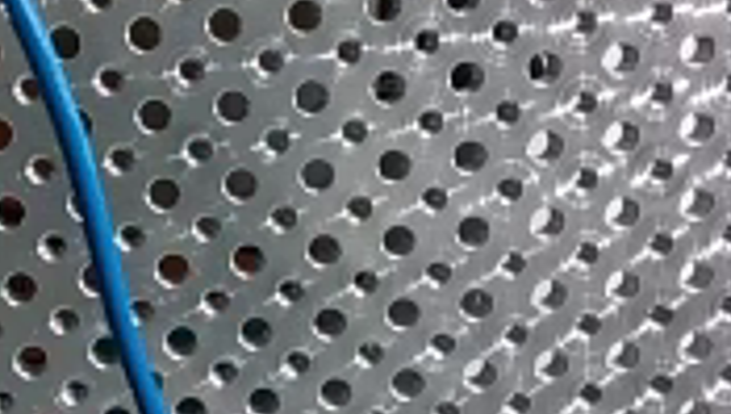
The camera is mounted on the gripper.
Q: Has point (x=503, y=56) got more than 200 mm of space between it and the camera?
A: Yes.
Q: Has point (x=181, y=282) got more than 180 mm of space between it and the camera?
A: Yes.
Q: Has point (x=415, y=386) got more than 560 mm of space between it and the camera?
A: No.
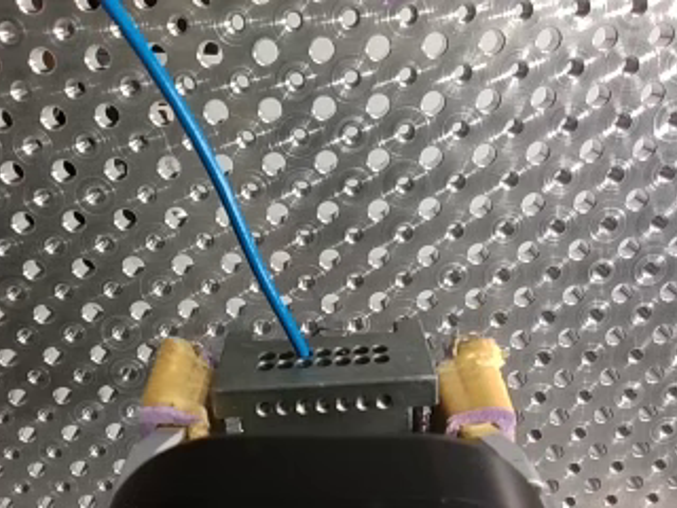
Q: Has point (x=68, y=30) got more than 100 mm of space between it and the camera?
A: Yes.
Q: Has point (x=297, y=58) got more than 100 mm of space between it and the camera?
A: Yes.
Q: Has point (x=434, y=246) got more than 200 mm of space between it and the camera?
A: Yes.
